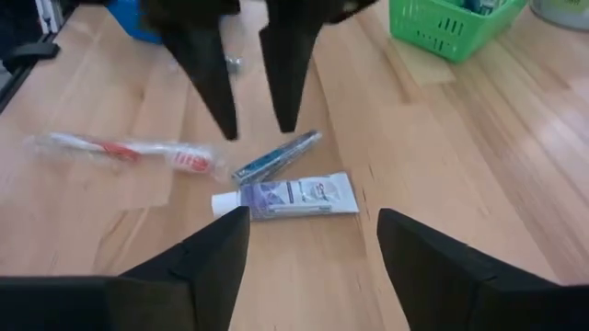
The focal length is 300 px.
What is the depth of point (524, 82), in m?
0.286
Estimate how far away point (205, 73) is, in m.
0.148
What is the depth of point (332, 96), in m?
0.292
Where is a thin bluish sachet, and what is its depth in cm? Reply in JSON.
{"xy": [276, 156], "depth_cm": 24.0}
